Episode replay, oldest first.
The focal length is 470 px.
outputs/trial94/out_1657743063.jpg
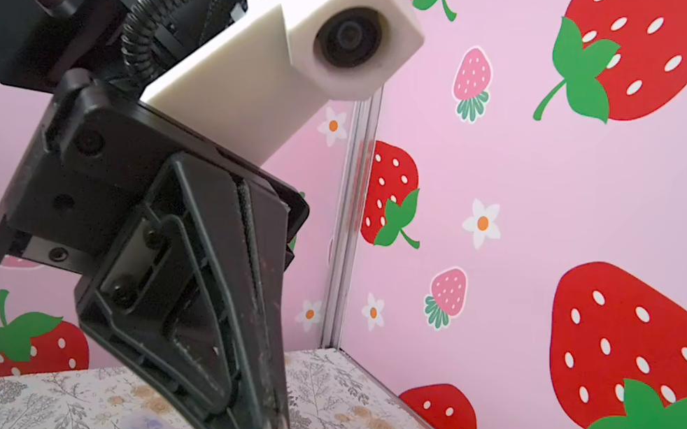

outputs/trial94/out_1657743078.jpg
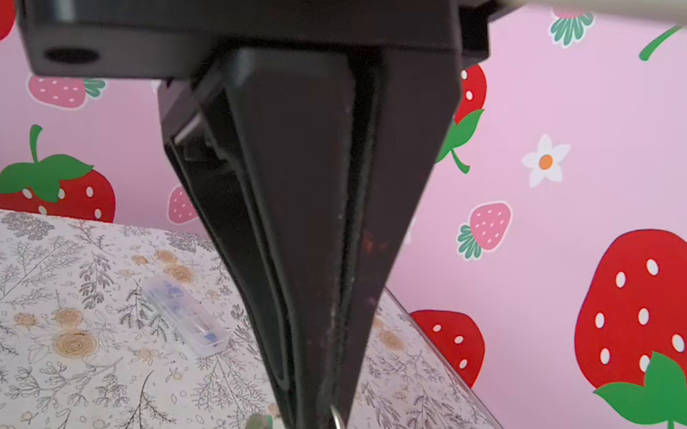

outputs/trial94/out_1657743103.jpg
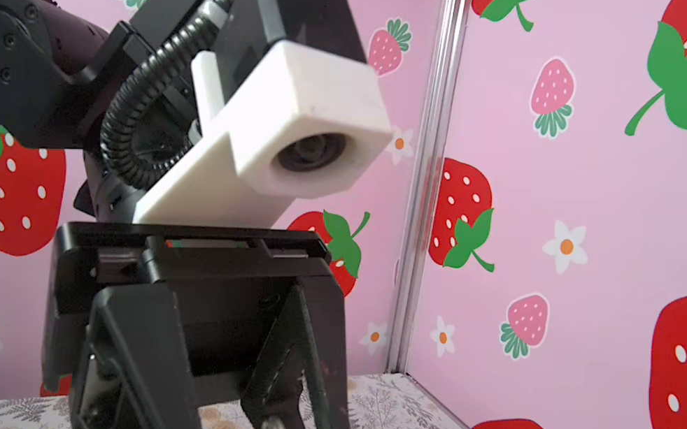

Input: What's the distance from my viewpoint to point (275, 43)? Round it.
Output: 10 cm
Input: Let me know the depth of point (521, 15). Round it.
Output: 74 cm
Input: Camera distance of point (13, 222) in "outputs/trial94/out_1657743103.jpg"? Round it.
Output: 60 cm
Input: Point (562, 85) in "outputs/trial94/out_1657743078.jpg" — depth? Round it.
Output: 64 cm
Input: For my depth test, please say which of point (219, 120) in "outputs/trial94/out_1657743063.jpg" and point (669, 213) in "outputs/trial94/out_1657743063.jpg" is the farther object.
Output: point (669, 213) in "outputs/trial94/out_1657743063.jpg"
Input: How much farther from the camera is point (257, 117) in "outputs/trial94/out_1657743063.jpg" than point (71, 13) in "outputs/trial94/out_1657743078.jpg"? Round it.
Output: 11 cm
